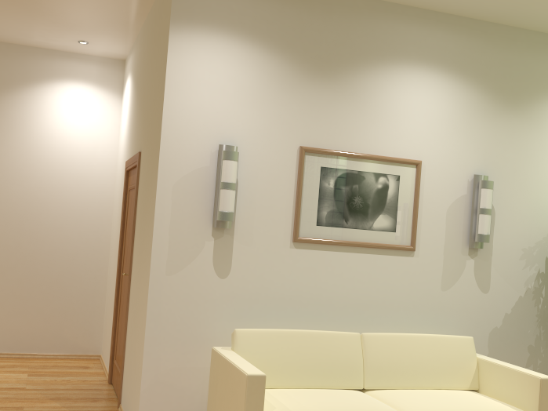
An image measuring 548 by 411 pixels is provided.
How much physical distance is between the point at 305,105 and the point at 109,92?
3444 millimetres

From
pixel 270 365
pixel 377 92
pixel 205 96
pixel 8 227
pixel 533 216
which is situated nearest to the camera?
pixel 270 365

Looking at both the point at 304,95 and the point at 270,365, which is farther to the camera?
the point at 304,95

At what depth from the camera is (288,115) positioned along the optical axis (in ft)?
16.5

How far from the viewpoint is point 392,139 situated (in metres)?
5.30

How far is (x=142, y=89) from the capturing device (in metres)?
6.04

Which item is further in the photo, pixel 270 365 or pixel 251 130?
pixel 251 130

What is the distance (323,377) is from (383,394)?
1.37 feet

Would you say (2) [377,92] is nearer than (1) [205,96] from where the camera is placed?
No

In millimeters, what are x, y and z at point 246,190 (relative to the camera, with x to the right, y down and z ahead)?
(-194, -108, 4933)

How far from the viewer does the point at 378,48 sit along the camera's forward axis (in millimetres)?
5273

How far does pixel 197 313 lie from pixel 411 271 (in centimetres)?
168

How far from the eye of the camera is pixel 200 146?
484 cm

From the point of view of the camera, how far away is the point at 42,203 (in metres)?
7.54

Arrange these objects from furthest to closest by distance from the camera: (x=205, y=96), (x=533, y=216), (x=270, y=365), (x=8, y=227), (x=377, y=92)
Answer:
(x=8, y=227) → (x=533, y=216) → (x=377, y=92) → (x=205, y=96) → (x=270, y=365)

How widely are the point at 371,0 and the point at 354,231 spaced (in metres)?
1.74

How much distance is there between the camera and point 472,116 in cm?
552

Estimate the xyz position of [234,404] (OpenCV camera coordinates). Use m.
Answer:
(-0.23, 1.16, 4.01)

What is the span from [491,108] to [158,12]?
273 cm

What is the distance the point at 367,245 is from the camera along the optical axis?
17.0ft

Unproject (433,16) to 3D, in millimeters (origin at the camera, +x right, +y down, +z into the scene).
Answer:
(1233, -1466, 5426)

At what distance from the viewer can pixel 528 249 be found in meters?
5.66

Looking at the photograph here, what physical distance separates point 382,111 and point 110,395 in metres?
3.39
